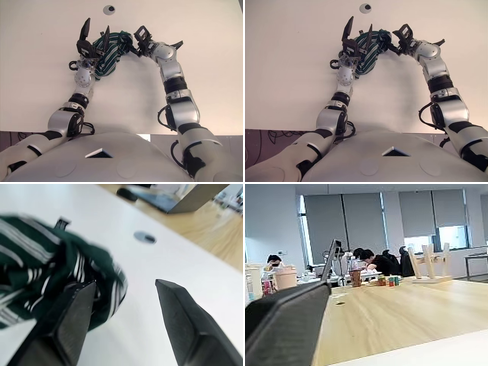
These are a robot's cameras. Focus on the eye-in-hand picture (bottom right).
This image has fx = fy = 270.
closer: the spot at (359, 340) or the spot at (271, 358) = spot at (271, 358)
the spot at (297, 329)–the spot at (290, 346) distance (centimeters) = 0.5
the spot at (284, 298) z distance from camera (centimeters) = 7.4
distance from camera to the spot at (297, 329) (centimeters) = 7.8
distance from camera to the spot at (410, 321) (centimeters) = 58.0
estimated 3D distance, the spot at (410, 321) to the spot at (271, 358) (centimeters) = 53.2
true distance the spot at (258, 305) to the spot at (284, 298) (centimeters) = 0.6
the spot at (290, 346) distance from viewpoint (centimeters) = 7.4
